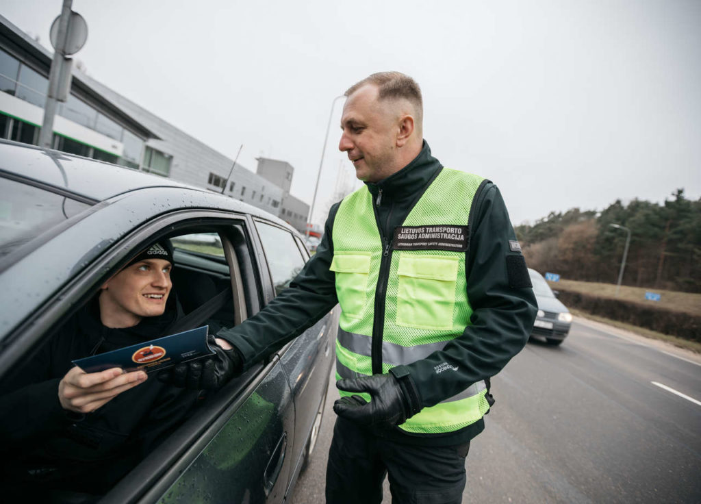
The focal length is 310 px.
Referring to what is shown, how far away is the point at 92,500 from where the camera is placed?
91 cm

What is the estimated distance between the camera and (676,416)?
13.6 feet

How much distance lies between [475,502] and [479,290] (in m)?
1.93

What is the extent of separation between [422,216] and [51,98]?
4068 mm

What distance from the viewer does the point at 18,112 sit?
12.1 meters

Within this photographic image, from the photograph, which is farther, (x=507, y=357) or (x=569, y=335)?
(x=569, y=335)

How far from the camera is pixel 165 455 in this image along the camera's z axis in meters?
0.80

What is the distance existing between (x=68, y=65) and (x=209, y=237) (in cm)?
210

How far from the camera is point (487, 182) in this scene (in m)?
1.23

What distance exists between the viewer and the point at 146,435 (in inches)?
43.4

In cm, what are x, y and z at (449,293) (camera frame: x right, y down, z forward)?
(36, 15, 114)

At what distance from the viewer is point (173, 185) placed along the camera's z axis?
1.11 metres

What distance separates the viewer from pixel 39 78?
12328 mm

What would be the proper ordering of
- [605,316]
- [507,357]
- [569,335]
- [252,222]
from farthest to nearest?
[605,316] → [569,335] → [252,222] → [507,357]

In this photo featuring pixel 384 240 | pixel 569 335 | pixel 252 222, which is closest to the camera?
pixel 384 240

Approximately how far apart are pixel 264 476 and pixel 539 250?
4924cm

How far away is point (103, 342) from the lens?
124 centimetres

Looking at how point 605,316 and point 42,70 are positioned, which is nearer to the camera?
point 42,70

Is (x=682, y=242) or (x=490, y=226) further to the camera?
(x=682, y=242)

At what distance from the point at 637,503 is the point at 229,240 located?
3.39m

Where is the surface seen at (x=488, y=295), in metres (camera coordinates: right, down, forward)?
(0.47, 0.15, 1.07)

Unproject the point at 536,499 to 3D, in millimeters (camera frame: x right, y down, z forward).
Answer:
(1307, 1741, 2215)

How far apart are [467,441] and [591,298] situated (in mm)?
22705
